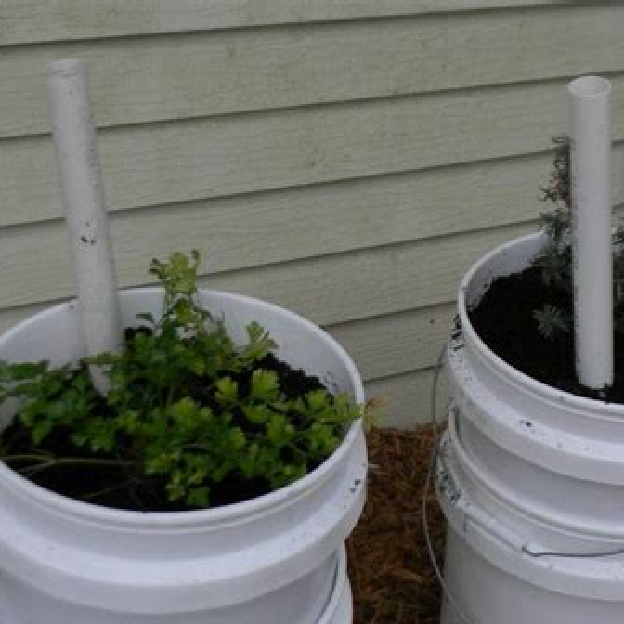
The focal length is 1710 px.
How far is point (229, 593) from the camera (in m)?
1.295
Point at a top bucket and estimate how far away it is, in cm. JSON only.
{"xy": [160, 559], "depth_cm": 128.1}
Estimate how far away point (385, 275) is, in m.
2.159
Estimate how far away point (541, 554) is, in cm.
160.6
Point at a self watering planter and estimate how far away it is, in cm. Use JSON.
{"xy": [584, 541], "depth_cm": 158.8}
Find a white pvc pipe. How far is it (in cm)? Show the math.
Position in the image: (84, 205)
Endpoints: (65, 60), (99, 383)
Size in pixels = √((99 - 65)² + (383 - 60)²) = 325 px
True size ≈ 26.1 cm
Depth = focal length · true size / size in pixels = 1710 · 26.1 / 325 = 137.3 cm
